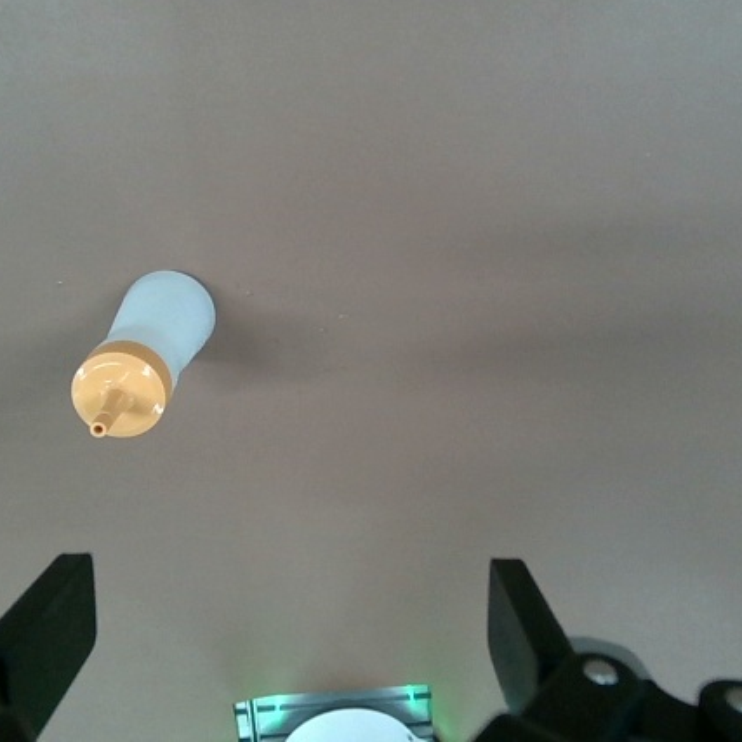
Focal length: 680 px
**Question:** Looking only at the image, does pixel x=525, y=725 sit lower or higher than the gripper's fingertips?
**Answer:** lower

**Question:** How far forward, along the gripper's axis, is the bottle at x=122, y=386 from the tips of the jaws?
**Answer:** 21.2 centimetres

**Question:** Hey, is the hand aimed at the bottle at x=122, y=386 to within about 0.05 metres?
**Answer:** no

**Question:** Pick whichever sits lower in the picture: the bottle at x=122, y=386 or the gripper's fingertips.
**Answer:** the gripper's fingertips

